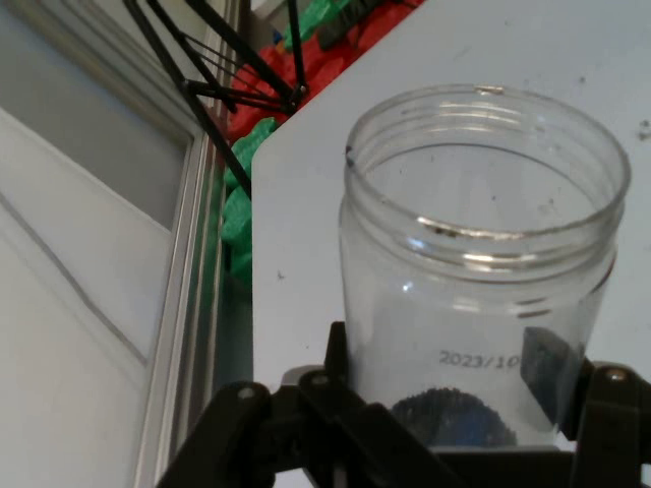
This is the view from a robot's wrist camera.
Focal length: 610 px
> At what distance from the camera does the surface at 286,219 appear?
67.1 centimetres
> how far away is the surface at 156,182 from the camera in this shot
101.0 centimetres
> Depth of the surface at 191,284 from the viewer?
79.0 centimetres
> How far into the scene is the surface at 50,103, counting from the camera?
89.8 centimetres
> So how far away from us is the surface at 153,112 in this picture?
110.6 centimetres
